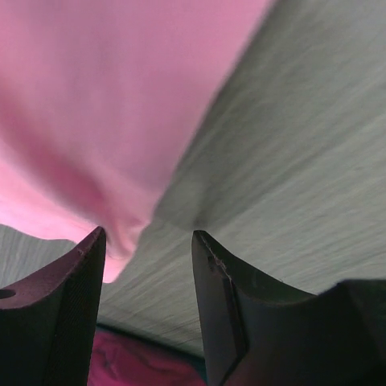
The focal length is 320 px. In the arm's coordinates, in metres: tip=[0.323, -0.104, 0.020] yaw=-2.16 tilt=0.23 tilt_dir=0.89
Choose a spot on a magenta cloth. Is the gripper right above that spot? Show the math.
Magenta cloth: at (133, 366)
Where the gripper would land: (155, 219)
Gap right in the image ≈ -0.015 m
Gap up in the image ≈ -0.202 m
Image right, in the arm's axes = (cos(yaw), sin(yaw)) = (cos(-2.16), sin(-2.16)) = (-0.556, -0.831)
Image up, in the arm's axes = (-sin(yaw), cos(yaw)) = (0.831, -0.556)
Move = gap right × image right + gap up × image up = -0.015 × (-0.556, -0.831) + (-0.202) × (0.831, -0.556) = (-0.160, 0.125) m
Target = tip + move = (0.323, -0.104) + (-0.160, 0.125) = (0.163, 0.021) m
Length of the move = √((-0.160)² + 0.125²) = 0.203 m
Lined up (within 0.02 m)? 0.203 ≥ 0.02, so no
